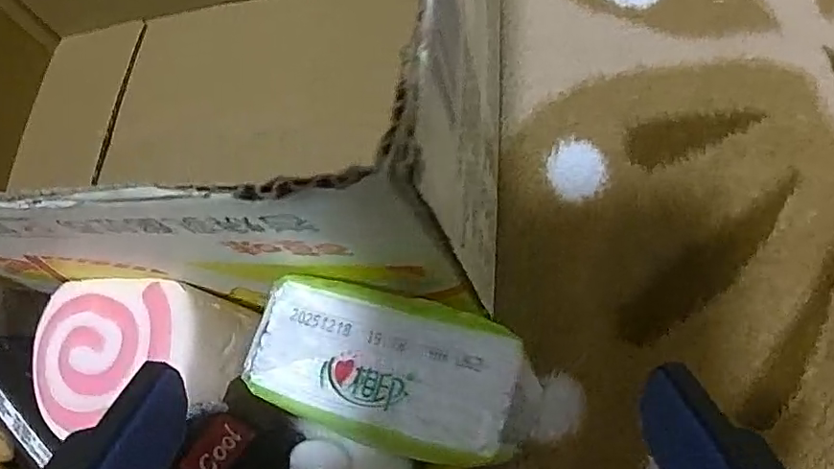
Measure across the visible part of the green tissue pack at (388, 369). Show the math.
Actual size ≈ 2.9 cm
Edge pixels: (368, 443), (408, 298)
Size in pixels = √((408 - 368)² + (443 - 298)²) = 150 px
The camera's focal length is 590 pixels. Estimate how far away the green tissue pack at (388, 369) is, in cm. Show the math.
Distance from the camera = focal length · actual size / size in pixels = 590 · 2.9 / 150 = 11.4 cm
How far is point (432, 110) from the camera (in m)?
0.09
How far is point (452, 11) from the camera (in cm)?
10.6
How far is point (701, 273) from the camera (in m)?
0.17
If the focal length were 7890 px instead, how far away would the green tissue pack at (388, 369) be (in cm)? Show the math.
Distance from the camera = focal length · actual size / size in pixels = 7890 · 2.9 / 150 = 152.5 cm
